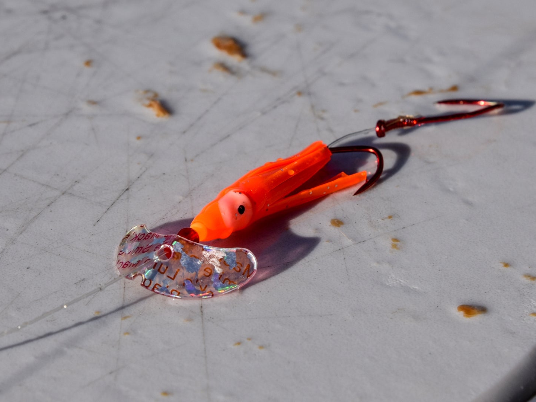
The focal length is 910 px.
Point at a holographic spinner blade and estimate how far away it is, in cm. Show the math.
Pixel: (182, 264)
Edges: (118, 253), (252, 276)
Size in the image = sqrt((252 - 118)**2 + (276 - 253)**2) = 136 px
True size ~ 3.1 cm
Distance = focal length * true size / size in the image = 910 * 3.1 / 136 = 20.7 cm
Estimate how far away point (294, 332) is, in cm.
20.1
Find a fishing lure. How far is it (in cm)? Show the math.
Pixel: (248, 208)
Edges: (128, 277), (500, 102)
Size in the image = sqrt((500 - 128)**2 + (277 - 102)**2) = 411 px
True size ~ 9.5 cm
Distance = focal length * true size / size in the image = 910 * 9.5 / 411 = 21.0 cm
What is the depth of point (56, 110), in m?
0.254
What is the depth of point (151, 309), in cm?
20.5
